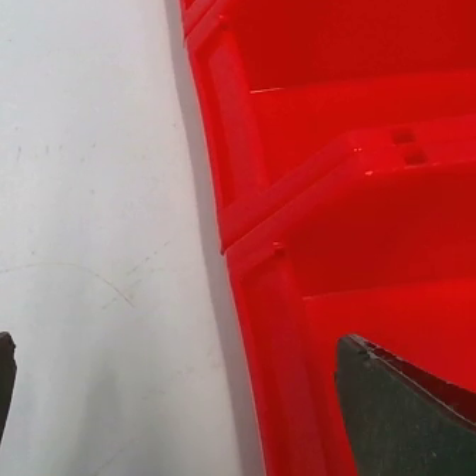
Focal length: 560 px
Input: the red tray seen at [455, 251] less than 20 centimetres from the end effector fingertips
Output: yes
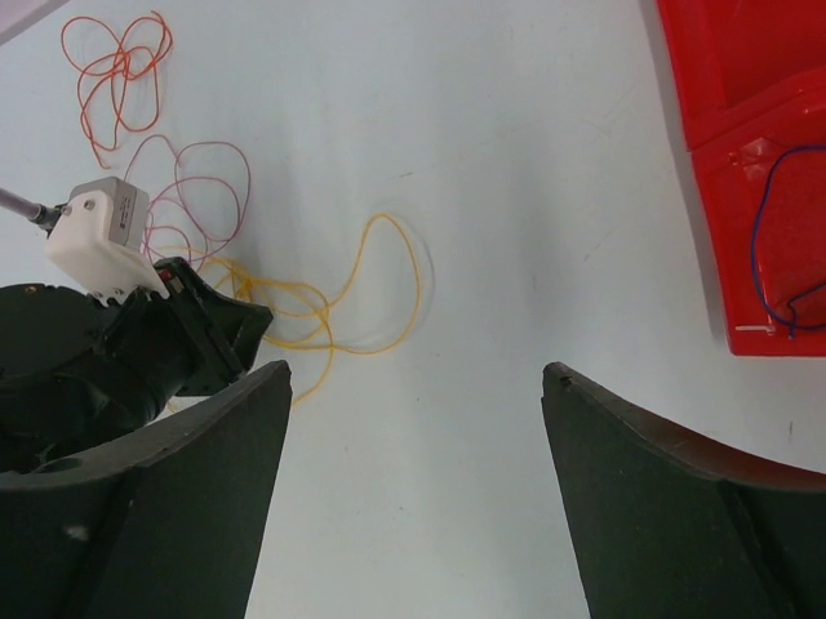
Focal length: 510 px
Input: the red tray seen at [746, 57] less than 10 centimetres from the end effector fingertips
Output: no
